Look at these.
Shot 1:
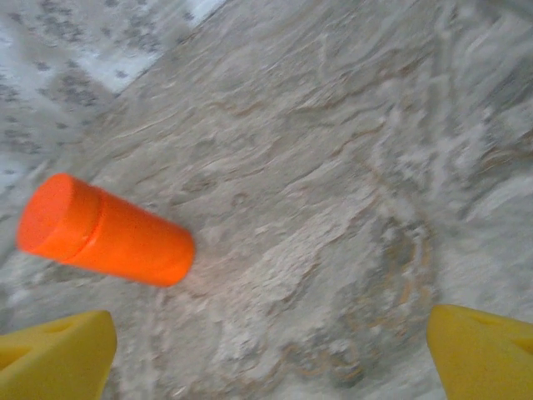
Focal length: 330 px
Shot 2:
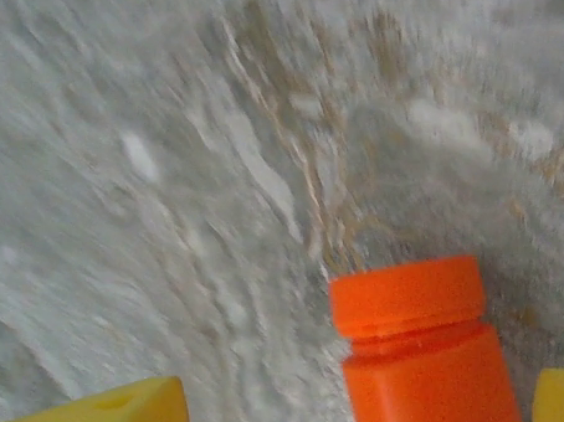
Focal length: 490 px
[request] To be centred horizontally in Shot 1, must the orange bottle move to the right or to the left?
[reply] right
